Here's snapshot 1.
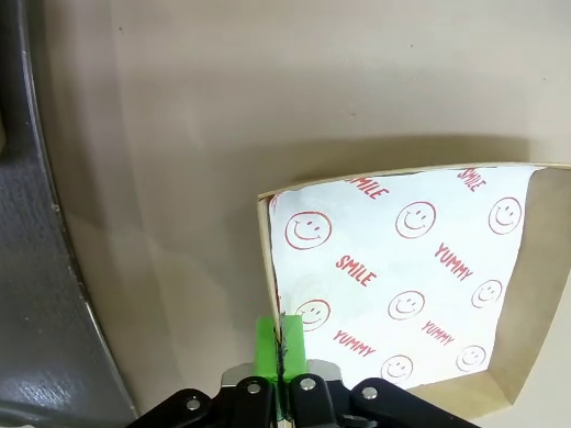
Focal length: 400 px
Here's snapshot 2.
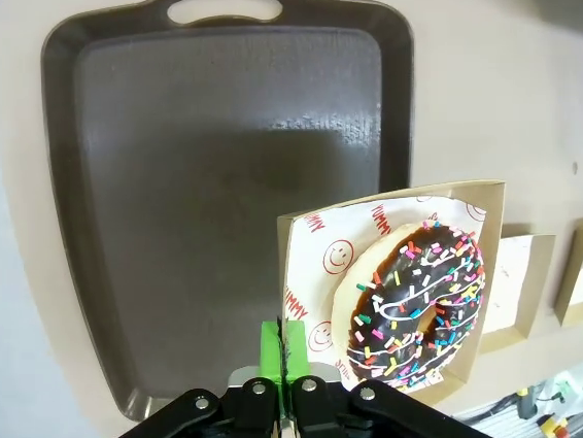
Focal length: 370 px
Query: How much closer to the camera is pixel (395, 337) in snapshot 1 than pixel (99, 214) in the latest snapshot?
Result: 10.3 cm.
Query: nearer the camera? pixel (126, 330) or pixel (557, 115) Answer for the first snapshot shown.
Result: Pixel (557, 115).
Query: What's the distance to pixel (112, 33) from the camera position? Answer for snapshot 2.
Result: 24.2 cm.
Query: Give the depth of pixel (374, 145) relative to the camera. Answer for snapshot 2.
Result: 30.5 cm.
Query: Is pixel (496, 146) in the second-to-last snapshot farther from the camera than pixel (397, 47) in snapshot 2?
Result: No.
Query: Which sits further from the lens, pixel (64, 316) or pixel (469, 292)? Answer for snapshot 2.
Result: Pixel (64, 316).
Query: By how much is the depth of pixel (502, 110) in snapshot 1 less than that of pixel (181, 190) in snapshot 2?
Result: 15.4 cm.
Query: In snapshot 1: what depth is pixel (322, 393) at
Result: 9.3 cm.
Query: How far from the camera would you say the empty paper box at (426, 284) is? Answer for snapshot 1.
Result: 17.2 cm.
